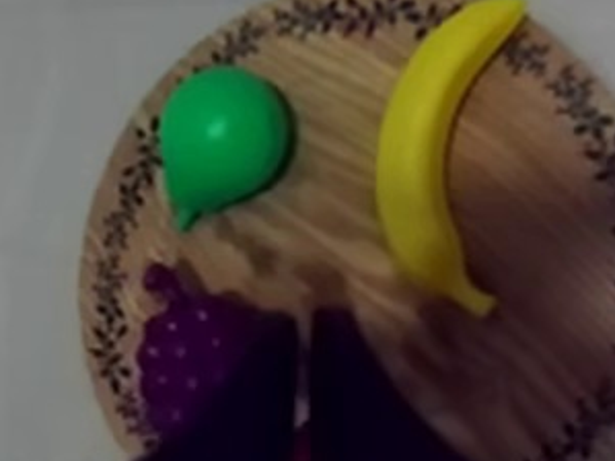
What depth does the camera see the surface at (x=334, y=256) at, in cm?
39.2 cm
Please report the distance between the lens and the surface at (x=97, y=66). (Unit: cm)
46.8 cm
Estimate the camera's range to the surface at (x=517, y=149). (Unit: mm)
363 mm
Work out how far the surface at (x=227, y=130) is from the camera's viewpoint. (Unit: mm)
364 mm
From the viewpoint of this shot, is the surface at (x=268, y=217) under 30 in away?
yes
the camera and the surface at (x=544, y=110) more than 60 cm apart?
no
